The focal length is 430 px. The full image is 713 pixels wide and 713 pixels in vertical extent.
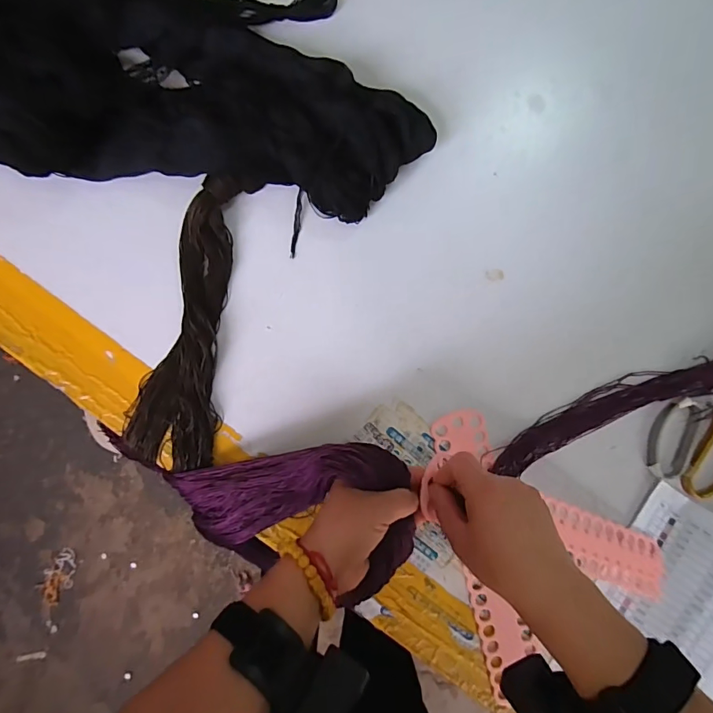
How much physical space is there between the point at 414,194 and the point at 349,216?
0.252 ft

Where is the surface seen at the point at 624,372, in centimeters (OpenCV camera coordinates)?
(29.0, 1.7, 46.2)

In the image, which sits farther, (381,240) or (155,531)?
(155,531)

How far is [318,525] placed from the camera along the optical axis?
1.049 feet

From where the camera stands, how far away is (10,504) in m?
0.969

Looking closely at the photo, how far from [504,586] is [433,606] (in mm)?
171

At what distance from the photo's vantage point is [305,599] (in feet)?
0.967

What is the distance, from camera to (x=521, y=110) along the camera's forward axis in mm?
454

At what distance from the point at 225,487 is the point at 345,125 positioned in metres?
0.346

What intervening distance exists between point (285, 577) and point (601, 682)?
7.96 inches

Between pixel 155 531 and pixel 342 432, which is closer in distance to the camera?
pixel 342 432

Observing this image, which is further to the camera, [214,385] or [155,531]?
[155,531]

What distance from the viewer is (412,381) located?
1.422ft

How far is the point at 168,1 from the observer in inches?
15.58

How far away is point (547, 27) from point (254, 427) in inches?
21.85

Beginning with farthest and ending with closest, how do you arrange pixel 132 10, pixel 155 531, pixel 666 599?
1. pixel 155 531
2. pixel 666 599
3. pixel 132 10

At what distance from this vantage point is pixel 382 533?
32.4 centimetres

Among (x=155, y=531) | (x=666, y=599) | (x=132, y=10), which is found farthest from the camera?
(x=155, y=531)

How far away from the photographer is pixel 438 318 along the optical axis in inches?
17.20

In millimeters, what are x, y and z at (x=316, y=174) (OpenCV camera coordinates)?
(-36, -164, 383)

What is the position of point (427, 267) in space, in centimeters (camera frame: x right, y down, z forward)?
(7.3, -9.1, 43.6)

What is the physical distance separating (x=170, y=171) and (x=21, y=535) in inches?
39.03

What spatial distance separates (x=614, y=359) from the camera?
46.6 cm
